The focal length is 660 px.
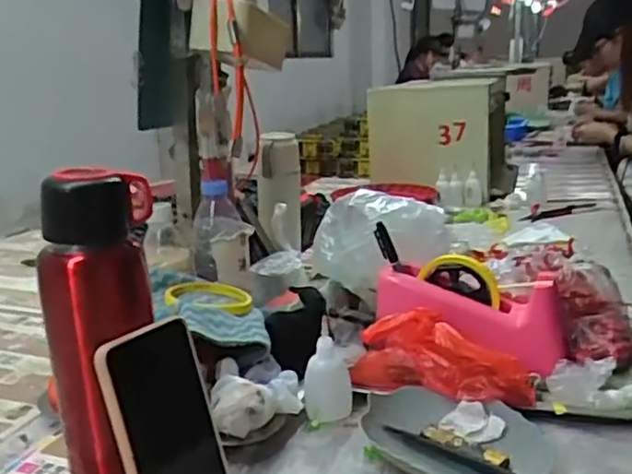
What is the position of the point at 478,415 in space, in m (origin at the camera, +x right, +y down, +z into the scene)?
(0.143, 0.157, 0.584)

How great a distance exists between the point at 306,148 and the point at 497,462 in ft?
4.766

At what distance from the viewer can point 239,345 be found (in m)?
0.616

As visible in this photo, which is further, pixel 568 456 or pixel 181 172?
pixel 181 172

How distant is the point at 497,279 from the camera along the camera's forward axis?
0.710 m

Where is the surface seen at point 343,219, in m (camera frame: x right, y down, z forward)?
(0.032, -0.020, 0.777)

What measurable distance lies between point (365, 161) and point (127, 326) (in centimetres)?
144.8

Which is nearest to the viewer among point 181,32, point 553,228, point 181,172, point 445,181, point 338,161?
point 181,32

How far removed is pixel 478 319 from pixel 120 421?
0.374m

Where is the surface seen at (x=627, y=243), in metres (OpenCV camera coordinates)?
(0.527, 0.012, 1.122)

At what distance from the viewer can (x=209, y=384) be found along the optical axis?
61.8 cm

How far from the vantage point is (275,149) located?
39.95 inches

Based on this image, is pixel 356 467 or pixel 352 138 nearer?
pixel 356 467

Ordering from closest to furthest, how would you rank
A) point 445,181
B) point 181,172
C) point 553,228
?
point 181,172 → point 553,228 → point 445,181

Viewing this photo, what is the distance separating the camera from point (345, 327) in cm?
72.2

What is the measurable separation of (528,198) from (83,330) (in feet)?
3.691

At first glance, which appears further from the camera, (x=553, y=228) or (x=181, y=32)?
(x=553, y=228)

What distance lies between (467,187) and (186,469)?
997 millimetres

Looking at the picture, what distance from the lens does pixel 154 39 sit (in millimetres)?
809

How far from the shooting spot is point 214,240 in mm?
791

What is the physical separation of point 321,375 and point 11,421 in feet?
1.036

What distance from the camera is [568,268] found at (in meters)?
0.729

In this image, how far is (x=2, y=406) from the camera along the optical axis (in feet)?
2.285
